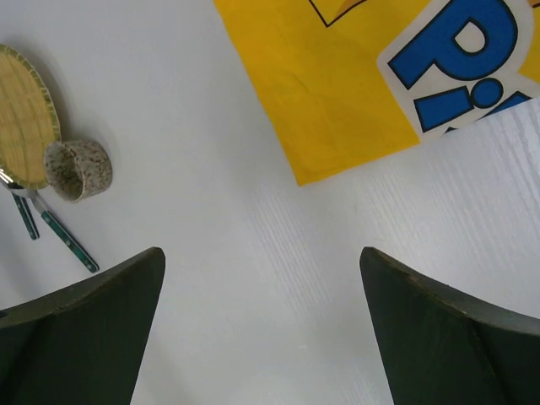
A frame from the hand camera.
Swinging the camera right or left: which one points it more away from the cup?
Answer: right
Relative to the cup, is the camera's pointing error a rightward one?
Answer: yes
